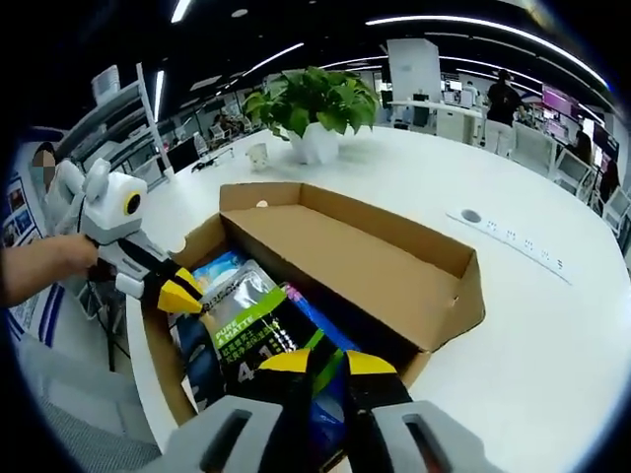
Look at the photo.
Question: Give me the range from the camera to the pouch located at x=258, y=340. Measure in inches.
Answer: About 5.6 in.

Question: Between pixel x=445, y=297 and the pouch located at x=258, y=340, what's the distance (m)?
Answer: About 0.162 m.

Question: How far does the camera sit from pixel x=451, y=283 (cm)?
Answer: About 19.4 cm.

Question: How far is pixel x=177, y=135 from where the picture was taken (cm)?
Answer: About 414.2 cm.

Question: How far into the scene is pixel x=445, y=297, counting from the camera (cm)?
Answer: About 16.4 cm.

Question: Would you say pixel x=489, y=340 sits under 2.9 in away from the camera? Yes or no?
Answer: No.

